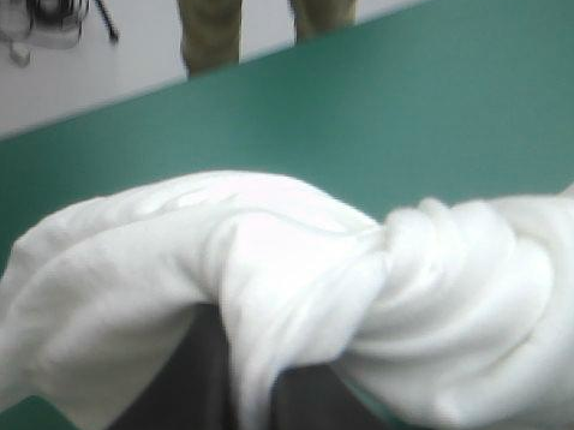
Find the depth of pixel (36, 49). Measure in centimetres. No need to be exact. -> about 178 cm
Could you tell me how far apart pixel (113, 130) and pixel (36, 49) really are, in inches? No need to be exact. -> about 53 in
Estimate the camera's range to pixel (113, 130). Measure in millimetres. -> about 644 mm
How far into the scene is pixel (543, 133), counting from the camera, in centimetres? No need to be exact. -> about 65 cm
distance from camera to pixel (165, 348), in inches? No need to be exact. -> about 5 in
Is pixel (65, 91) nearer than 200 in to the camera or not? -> yes
